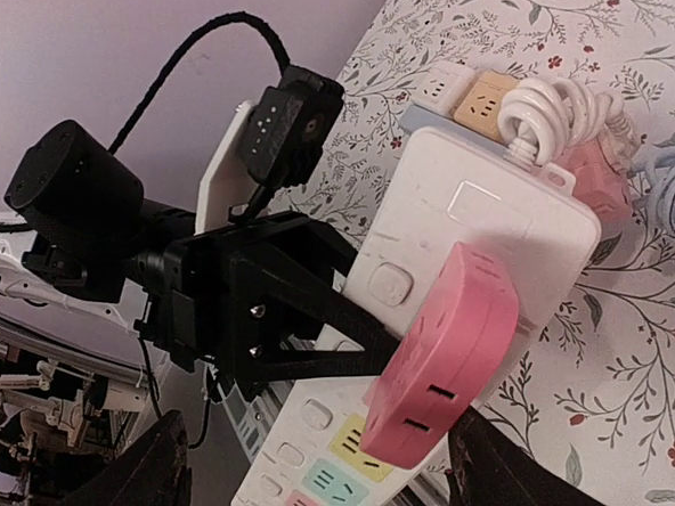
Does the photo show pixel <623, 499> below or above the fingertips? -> below
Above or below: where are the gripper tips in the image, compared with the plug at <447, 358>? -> below
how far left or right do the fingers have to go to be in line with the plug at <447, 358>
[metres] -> right by 0.031
